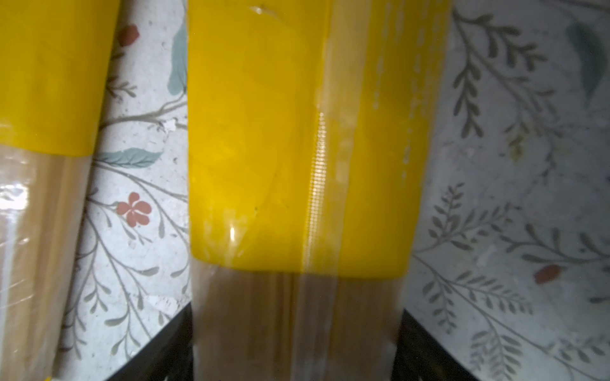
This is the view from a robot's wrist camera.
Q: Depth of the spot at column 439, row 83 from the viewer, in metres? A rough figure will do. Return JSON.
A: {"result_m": 0.08}
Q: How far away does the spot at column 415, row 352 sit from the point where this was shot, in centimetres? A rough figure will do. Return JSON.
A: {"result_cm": 7}
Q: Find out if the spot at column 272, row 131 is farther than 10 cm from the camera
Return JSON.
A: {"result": false}
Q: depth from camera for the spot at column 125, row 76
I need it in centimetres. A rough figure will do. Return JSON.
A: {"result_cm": 9}
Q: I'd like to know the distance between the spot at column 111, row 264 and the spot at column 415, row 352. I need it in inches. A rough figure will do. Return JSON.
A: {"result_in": 5}
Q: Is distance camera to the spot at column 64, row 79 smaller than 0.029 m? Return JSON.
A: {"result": false}
